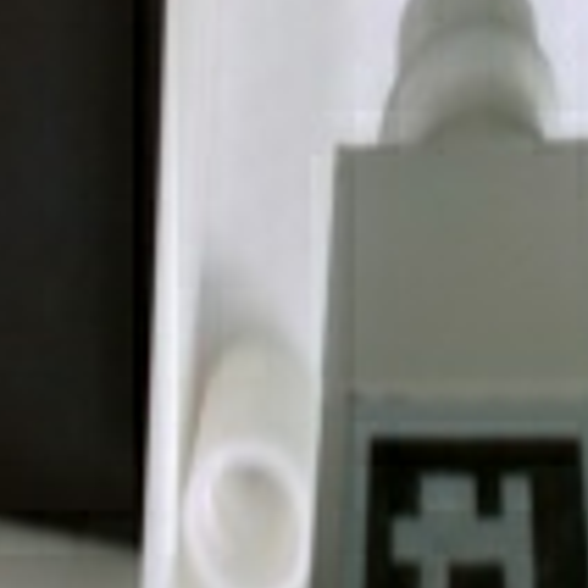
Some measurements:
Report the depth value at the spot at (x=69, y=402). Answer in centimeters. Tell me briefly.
The camera sees the spot at (x=69, y=402) at a depth of 25.6 centimeters.
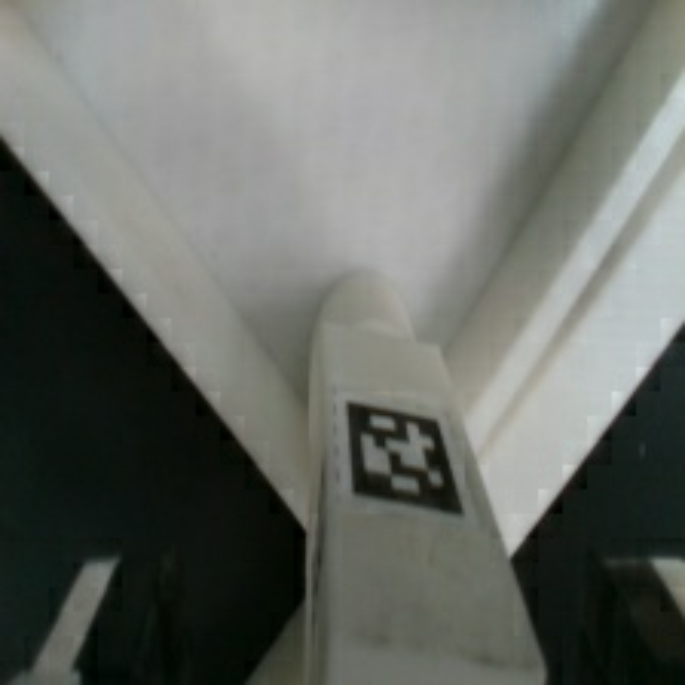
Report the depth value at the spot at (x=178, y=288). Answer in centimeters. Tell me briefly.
The camera sees the spot at (x=178, y=288) at a depth of 12.3 centimeters.
